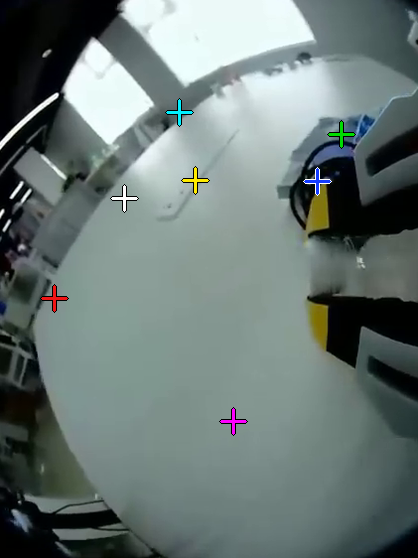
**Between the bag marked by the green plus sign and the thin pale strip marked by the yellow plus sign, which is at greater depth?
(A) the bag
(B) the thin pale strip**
(B) the thin pale strip

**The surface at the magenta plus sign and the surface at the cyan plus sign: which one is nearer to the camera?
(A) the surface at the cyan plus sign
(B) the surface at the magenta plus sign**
(B) the surface at the magenta plus sign

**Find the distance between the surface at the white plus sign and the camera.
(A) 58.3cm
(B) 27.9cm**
(A) 58.3cm

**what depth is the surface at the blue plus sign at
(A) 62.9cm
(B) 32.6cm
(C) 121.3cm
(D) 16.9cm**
(D) 16.9cm

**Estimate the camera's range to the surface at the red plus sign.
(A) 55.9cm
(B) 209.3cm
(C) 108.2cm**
(A) 55.9cm

